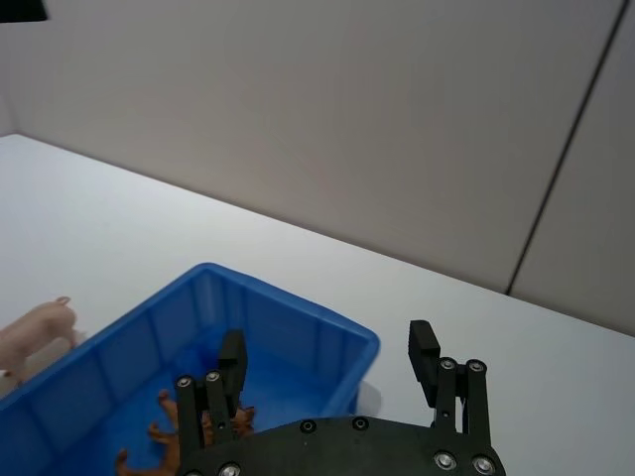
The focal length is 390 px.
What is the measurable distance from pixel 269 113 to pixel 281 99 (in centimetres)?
2.7

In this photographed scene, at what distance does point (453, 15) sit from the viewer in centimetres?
35.9

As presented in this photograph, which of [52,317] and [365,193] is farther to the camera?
[365,193]

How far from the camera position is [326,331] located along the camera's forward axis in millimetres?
302

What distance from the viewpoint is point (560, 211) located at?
0.392 metres

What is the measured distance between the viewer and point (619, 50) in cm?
31.6

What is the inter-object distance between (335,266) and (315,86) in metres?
0.213

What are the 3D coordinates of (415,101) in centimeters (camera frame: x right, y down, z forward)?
(10.5, -14.5, 41.1)

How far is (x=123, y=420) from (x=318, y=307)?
0.556ft

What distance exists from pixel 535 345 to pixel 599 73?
0.828ft

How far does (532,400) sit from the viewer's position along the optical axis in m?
0.333

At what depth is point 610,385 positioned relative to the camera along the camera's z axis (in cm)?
34.8

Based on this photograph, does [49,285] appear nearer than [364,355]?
No

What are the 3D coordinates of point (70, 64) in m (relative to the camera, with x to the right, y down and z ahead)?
(-0.390, -0.277, 0.616)

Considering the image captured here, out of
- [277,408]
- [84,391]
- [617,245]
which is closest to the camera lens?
[84,391]

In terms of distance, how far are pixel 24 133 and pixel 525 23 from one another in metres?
0.879

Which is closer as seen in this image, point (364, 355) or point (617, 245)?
point (364, 355)

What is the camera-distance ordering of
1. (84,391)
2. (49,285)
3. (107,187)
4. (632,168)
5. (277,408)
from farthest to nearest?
(107,187) → (49,285) → (632,168) → (277,408) → (84,391)

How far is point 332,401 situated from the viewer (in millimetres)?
243

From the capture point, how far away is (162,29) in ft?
1.673

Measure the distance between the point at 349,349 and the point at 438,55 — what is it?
0.293 m

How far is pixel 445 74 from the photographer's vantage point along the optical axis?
0.385 metres

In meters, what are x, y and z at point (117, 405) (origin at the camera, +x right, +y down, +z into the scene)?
(-0.153, 0.129, 0.298)
